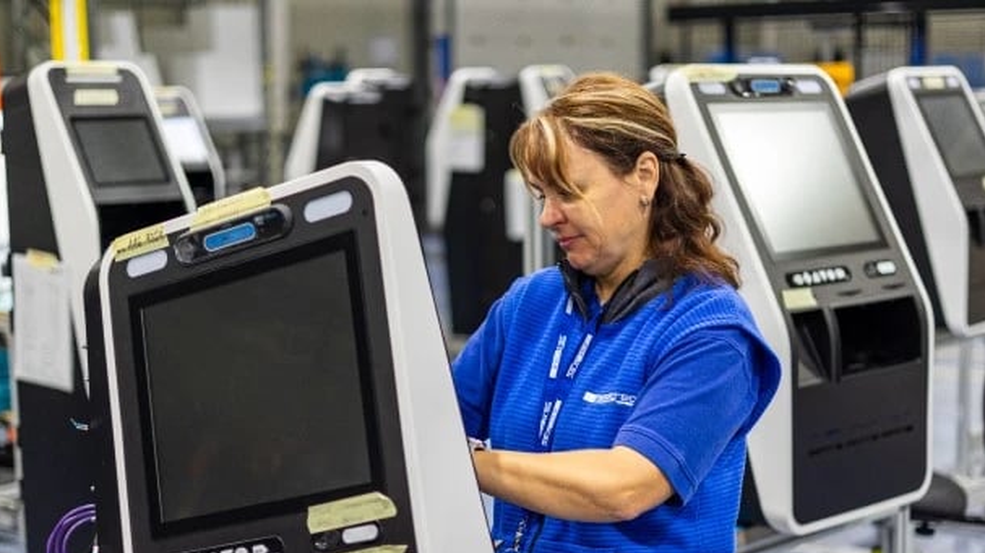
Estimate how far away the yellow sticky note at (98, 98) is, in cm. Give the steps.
Edge pixels: (73, 97), (119, 97)
Actual size: about 11.4 cm
Size in the image = 119 - 73 = 46 px
Focal length: about 1660 px
Depth = focal length * actual size / size in the image = 1660 * 11.4 / 46 = 411.4 cm
